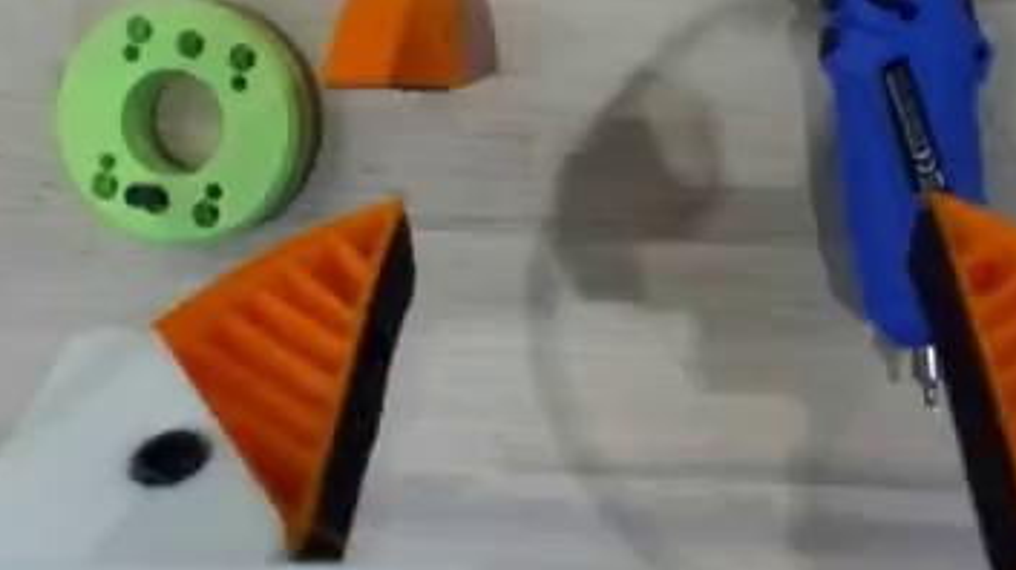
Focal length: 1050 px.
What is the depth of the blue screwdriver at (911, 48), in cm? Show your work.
Real size ≈ 5.3 cm
Edges: (822, 61), (985, 39)
Apparent size = √((985 − 822)² + (61 − 39)²) = 164 px
Distance from the camera = focal length × real size ÷ apparent size = 1050 × 5.3 ÷ 164 = 33.9 cm
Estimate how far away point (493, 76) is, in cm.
38.5
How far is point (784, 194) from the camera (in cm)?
38.2
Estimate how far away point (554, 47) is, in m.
0.383
